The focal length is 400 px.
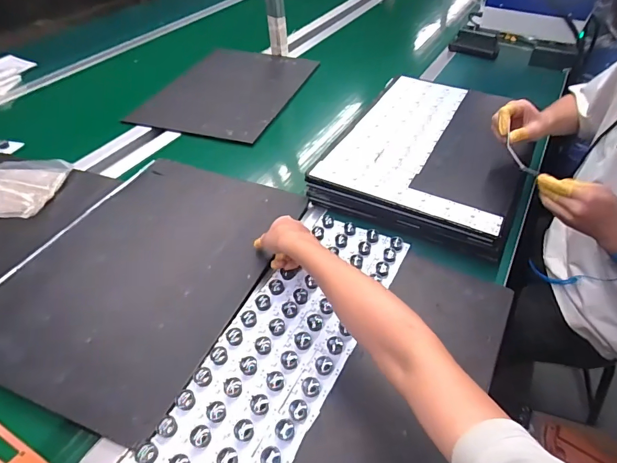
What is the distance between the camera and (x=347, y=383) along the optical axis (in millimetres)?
537

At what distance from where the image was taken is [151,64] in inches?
51.58

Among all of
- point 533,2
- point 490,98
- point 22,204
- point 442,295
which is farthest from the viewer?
point 533,2

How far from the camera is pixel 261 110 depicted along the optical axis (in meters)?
1.064

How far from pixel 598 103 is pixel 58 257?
3.277ft

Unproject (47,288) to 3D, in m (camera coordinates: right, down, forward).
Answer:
(-0.403, 0.089, 0.668)

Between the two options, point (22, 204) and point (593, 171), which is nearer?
point (593, 171)

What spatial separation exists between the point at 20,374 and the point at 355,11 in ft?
5.201

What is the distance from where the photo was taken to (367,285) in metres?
0.448

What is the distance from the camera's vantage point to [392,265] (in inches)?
26.11

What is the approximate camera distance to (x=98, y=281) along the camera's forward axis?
0.670m

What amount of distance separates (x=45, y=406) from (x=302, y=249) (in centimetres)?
37.3

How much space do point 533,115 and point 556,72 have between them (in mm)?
685

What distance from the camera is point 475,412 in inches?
12.68

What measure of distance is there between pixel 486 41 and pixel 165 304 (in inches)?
48.12

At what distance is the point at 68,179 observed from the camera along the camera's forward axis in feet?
2.845

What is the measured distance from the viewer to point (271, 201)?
79.7 centimetres

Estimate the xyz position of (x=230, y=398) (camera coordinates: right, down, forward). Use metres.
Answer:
(-0.099, 0.215, 0.531)

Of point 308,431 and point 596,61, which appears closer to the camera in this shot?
point 308,431

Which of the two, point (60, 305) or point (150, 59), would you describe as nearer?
point (60, 305)

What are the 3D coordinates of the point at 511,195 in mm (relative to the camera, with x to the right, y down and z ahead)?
(351, -63, 664)

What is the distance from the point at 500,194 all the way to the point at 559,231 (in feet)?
0.668

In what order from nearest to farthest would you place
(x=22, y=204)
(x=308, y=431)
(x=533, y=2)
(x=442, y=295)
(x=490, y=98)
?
(x=308, y=431)
(x=442, y=295)
(x=22, y=204)
(x=490, y=98)
(x=533, y=2)
